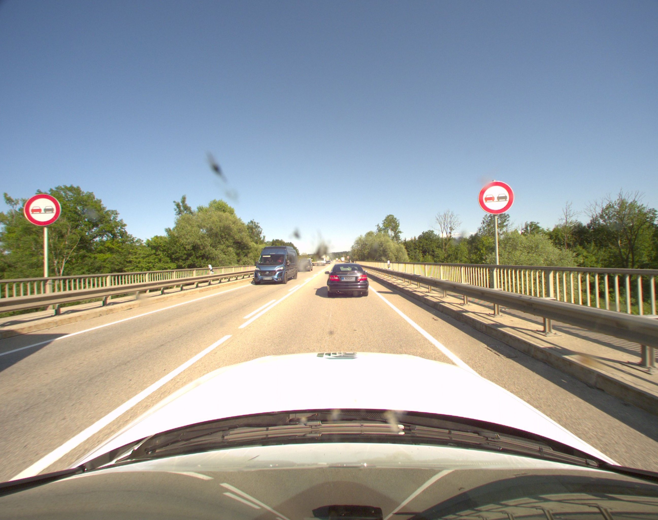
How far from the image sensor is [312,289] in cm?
1277

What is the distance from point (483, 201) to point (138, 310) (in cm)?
1145

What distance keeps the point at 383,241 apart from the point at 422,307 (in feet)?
171

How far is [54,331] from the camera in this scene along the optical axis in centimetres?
570

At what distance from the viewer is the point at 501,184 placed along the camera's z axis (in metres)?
7.24

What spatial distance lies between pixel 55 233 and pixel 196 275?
101ft

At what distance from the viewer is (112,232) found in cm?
4790

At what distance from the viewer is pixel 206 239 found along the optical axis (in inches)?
1592

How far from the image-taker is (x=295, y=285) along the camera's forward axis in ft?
50.5

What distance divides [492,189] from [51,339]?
11.3m

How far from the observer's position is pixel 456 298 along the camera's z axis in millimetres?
7726

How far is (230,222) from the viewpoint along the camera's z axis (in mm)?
40530

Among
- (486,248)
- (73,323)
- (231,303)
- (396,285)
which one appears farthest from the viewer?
(486,248)

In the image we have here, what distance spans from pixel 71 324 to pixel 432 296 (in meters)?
10.4

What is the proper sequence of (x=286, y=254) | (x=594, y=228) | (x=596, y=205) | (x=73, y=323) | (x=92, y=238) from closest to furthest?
(x=73, y=323) → (x=286, y=254) → (x=596, y=205) → (x=92, y=238) → (x=594, y=228)

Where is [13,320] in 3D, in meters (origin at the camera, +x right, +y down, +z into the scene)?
(-8.19, 1.55, 6.30)

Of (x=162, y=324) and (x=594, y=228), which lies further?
(x=594, y=228)

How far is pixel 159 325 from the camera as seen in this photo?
6112 millimetres

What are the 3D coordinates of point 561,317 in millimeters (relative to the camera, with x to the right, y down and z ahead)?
(3249, 827, 3508)

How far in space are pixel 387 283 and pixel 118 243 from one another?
6107cm

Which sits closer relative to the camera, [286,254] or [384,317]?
[384,317]

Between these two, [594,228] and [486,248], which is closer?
[486,248]

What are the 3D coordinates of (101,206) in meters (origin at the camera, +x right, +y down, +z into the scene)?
(-45.35, -10.11, 48.11)
